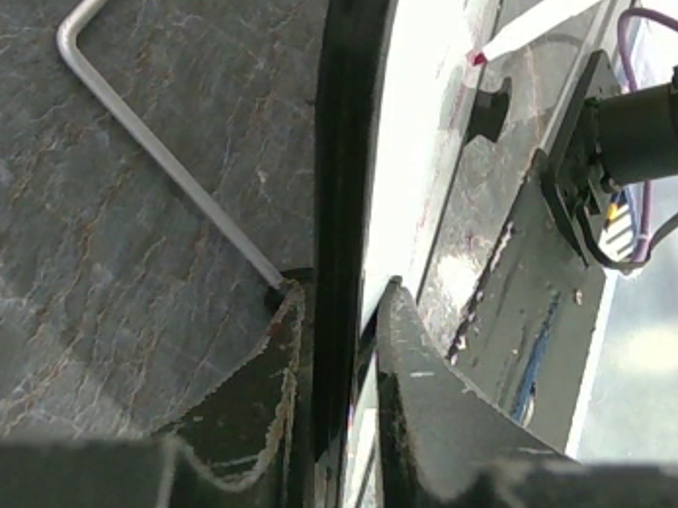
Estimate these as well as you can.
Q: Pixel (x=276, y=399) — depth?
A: Maybe 96mm.
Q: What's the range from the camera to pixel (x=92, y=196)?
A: Close to 205mm.
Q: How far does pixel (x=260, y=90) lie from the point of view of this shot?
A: It's roughly 265mm from the lens.
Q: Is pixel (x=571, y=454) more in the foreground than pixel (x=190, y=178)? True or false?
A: false
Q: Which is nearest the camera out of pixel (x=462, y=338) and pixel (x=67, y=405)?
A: Pixel (x=67, y=405) sits closer.
